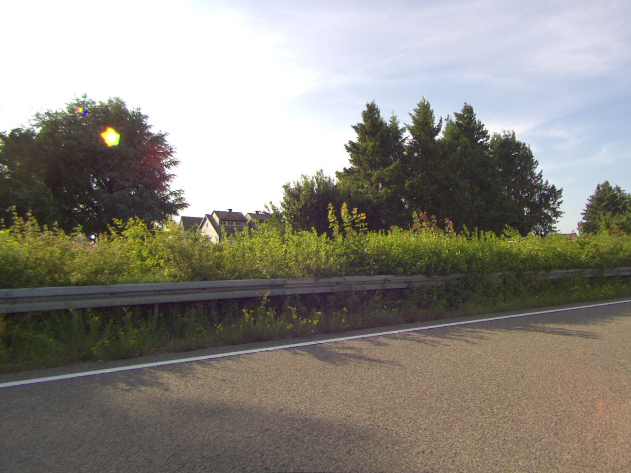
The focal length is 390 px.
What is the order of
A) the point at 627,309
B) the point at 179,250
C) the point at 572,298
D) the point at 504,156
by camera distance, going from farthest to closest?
the point at 504,156 → the point at 572,298 → the point at 627,309 → the point at 179,250

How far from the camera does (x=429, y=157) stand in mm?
38163

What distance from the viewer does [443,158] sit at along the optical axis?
4054 centimetres

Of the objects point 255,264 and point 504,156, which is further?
point 504,156

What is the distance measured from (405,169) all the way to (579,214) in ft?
160

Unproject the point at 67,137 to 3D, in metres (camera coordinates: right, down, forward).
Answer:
(-15.72, -6.02, 24.17)

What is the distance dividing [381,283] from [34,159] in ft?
76.7

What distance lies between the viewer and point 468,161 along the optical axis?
3972 centimetres

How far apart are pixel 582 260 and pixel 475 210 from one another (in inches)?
1012

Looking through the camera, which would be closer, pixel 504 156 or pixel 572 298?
pixel 572 298

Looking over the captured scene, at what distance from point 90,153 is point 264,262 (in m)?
23.4

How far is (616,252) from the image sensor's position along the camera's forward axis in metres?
13.9

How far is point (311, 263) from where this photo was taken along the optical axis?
24.1ft

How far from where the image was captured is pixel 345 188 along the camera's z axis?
105 ft

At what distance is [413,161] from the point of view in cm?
3604

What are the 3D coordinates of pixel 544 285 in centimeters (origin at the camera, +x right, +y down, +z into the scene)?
(652, 135, 1127)

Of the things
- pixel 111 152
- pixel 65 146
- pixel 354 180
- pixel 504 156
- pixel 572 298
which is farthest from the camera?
pixel 504 156

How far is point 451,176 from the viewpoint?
36.2 metres

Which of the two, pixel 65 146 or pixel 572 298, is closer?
pixel 572 298

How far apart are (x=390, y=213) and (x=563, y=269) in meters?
20.5

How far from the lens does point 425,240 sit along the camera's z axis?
9.38 metres

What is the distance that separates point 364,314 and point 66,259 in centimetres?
500

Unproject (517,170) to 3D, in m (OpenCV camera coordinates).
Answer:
(23.04, -7.30, 45.08)
